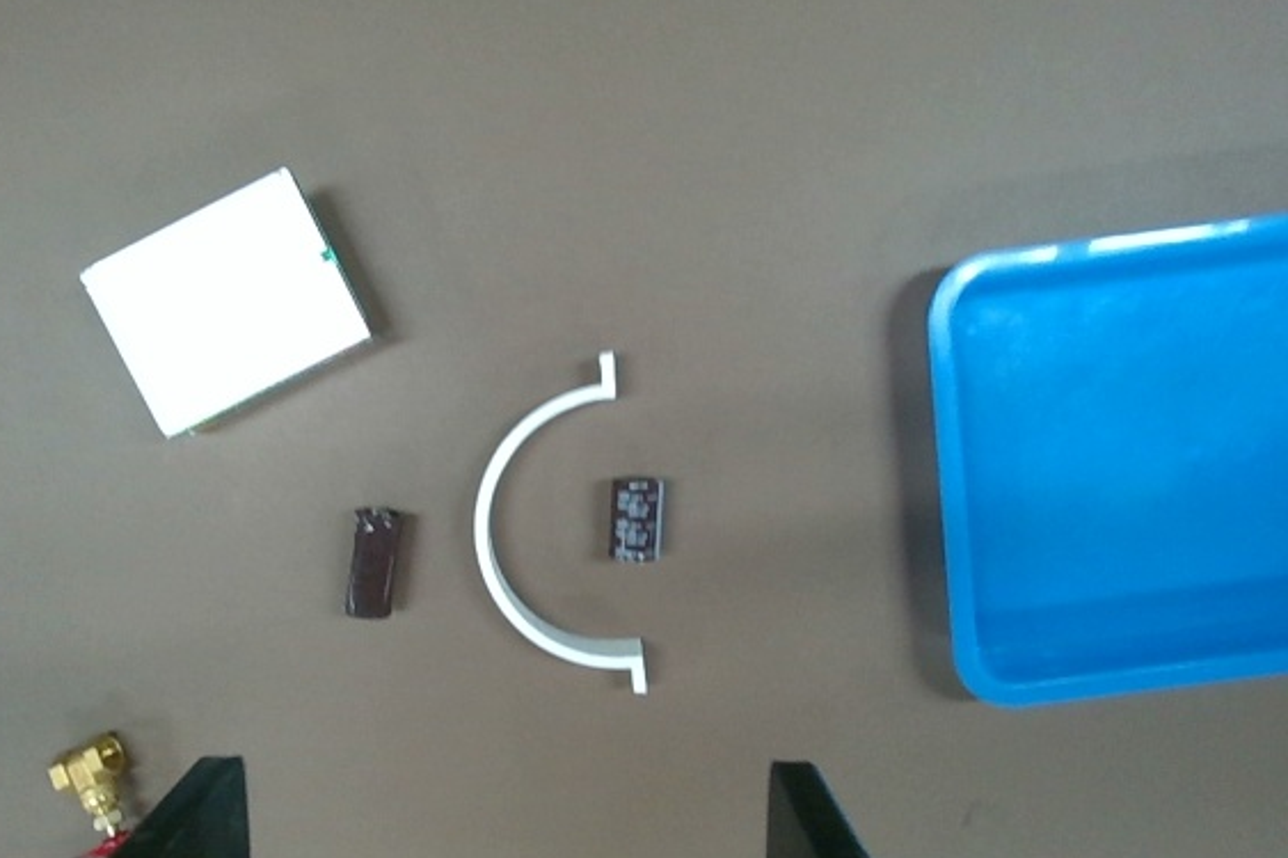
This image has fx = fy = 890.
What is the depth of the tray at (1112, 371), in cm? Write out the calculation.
Physical size ≈ 26.3 cm
Opposite edges: (1105, 238), (1138, 689)
Size in pixels = √((1138 − 1105)² + (689 − 238)²) = 452 px
Distance = focal length × physical size / size in pixels = 890 × 26.3 / 452 = 51.8 cm
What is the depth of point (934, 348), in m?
0.495
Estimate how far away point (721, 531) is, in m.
0.538
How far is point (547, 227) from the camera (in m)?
0.517
